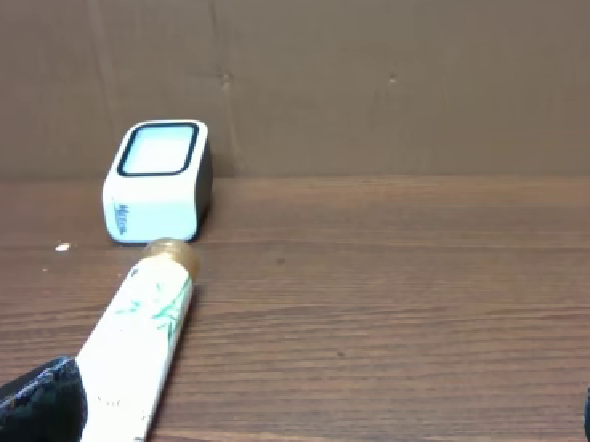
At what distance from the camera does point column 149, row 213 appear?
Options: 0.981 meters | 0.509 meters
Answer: 0.509 meters
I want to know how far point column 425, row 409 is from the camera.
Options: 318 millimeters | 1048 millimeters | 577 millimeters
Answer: 318 millimeters
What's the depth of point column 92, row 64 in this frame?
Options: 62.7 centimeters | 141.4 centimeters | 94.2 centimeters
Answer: 62.7 centimeters
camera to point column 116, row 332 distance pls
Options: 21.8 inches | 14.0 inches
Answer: 14.0 inches
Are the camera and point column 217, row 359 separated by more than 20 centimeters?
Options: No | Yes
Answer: Yes
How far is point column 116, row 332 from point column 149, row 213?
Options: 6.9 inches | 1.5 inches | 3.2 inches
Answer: 6.9 inches
